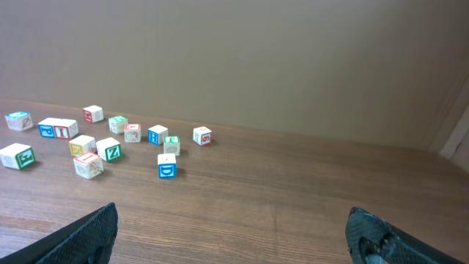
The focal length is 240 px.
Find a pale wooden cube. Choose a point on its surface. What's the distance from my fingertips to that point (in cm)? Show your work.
Where the fingertips would meet: at (231, 218), depth ≈ 9.5 cm
Pale wooden cube: at (18, 119), depth ≈ 48.0 cm
Ahead = object depth - fingertip depth = 48.0 - 9.5 = 38.5 cm
Right of the fingertips ≈ -43.5 cm
Down from the fingertips ≈ -5.8 cm
Total distance = √(ahead² + right² + down²) = √(38.5² + (-43.5)² + (-5.8)²) = 58.4 cm
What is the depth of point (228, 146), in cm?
52.6
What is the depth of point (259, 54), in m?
0.551
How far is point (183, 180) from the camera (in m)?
0.401
